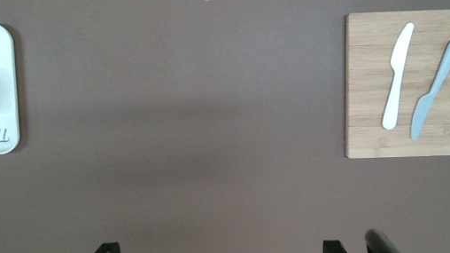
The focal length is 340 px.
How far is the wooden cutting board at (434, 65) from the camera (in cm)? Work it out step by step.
Actual span ≈ 23.7 cm
Edge pixels: (433, 11), (438, 154)
Apparent span = sqrt((438 - 433)^2 + (154 - 11)^2) = 143 px
Depth = focal length * actual span / apparent span = 340 * 23.7 / 143 = 56.3 cm
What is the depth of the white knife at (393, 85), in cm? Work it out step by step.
Actual span ≈ 17.0 cm
Edge pixels: (386, 129), (405, 25)
Apparent span = sqrt((405 - 386)^2 + (129 - 25)^2) = 106 px
Depth = focal length * actual span / apparent span = 340 * 17.0 / 106 = 54.5 cm
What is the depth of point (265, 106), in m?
0.581
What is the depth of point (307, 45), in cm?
56.7
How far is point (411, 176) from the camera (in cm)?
59.5
